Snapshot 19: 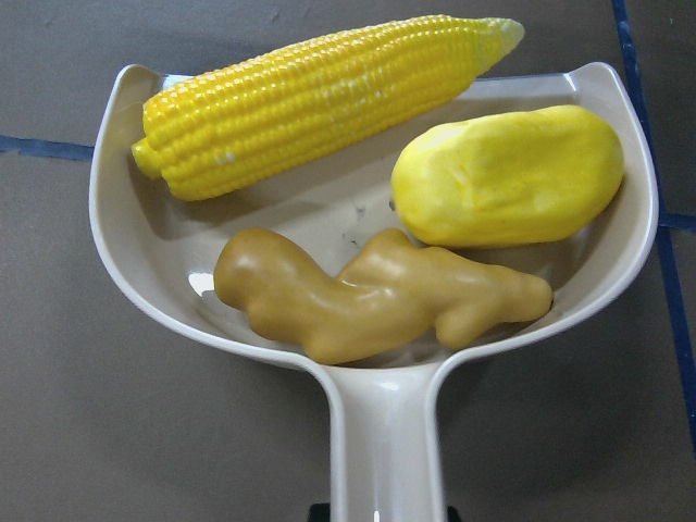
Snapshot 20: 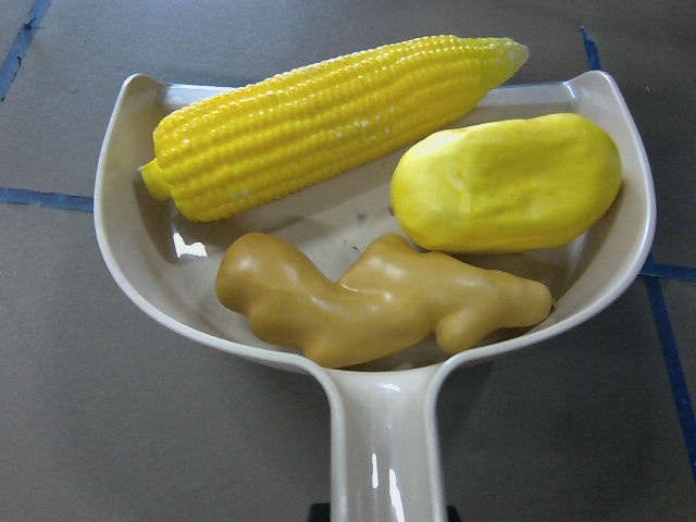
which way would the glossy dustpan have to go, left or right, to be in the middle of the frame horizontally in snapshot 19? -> Right.
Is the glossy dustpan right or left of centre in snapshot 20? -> Left.
